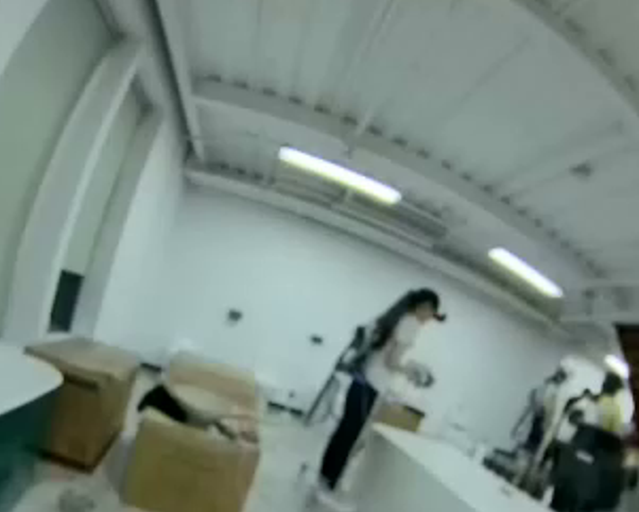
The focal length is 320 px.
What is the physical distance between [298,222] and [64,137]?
291.0 cm

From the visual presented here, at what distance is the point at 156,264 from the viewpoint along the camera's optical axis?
3.403m

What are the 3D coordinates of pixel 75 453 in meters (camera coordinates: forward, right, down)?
(0.960, -1.082, 0.832)

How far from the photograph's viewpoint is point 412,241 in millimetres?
4108

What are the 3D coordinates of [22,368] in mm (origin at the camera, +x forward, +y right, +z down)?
(866, -1168, 368)

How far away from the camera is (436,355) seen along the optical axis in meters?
4.326

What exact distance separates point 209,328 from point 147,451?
2.748 metres

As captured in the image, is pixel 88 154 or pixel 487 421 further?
pixel 487 421

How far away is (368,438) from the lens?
6.243 ft

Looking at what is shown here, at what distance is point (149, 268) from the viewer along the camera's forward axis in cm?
320.3

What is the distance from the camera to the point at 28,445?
63.7 cm

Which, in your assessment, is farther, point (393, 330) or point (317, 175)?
point (317, 175)

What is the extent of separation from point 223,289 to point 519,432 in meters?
4.578

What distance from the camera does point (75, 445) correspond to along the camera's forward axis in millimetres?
969

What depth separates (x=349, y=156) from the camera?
2836 mm

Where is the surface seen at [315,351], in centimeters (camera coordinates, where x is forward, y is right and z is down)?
(395.9, -2.7, 118.8)

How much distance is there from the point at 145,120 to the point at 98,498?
2876mm

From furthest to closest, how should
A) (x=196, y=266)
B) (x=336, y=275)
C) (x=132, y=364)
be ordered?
(x=336, y=275) > (x=196, y=266) > (x=132, y=364)

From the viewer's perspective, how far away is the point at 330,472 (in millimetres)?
1703

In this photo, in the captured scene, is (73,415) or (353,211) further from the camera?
(353,211)

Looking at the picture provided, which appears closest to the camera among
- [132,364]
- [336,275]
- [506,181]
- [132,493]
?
[132,493]

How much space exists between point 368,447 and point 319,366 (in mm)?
2113

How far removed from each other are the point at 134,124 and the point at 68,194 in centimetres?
119.5
